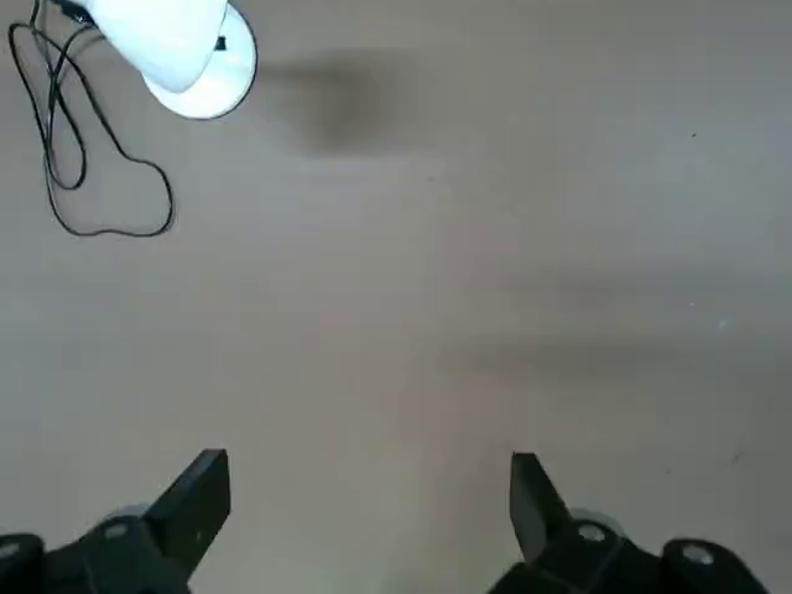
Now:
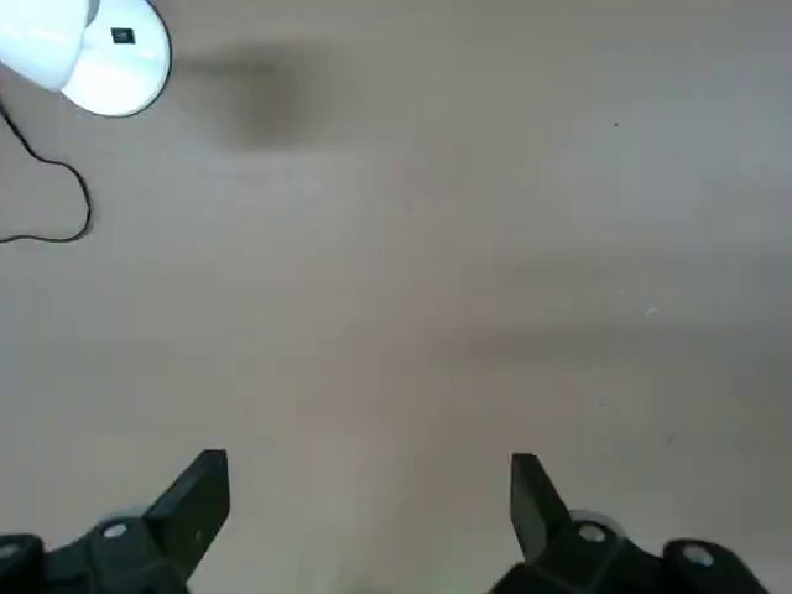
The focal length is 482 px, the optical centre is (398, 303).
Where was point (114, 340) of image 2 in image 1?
[186, 333]
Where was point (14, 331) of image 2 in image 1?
[94, 319]
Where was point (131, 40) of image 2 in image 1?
[223, 47]
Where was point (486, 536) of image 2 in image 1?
hidden
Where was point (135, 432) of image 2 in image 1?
[200, 423]
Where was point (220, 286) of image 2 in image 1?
[290, 285]
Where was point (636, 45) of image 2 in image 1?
[719, 57]
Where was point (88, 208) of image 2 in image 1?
[170, 206]
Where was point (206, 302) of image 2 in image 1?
[275, 300]
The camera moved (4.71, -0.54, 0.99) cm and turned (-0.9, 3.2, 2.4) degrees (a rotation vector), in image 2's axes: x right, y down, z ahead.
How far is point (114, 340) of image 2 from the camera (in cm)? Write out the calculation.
Match in image 1: (186, 333)
Lens distortion: small
Corrected for the turn = (186, 333) rotated by (0.9, -3.2, -2.4) degrees = (155, 336)
Parallax in x = 155 − 114 = 41 px
Pixels from centre = 155 − 398 = -243 px
Depth = (focal length × move right − pixels from centre × move ahead) / parallax = (482 × 4.71 − (-243) × 0.99) / 41 = (2270.22 − (-240.57)) / 41 = 2510.79 / 41 = 61.2 cm
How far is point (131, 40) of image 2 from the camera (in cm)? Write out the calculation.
Match in image 1: (223, 47)
Lens distortion: small
Corrected for the turn = (223, 47) rotated by (0.9, -3.2, -2.4) degrees = (179, 40)
Parallax in x = 179 − 131 = 48 px
Pixels from centre = 179 − 398 = -219 px
Depth = (focal length × move right − pixels from centre × move ahead) / parallax = (482 × 4.71 − (-219) × 0.99) / 48 = (2270.22 − (-216.81)) / 48 = 2487.03 / 48 = 51.8 cm
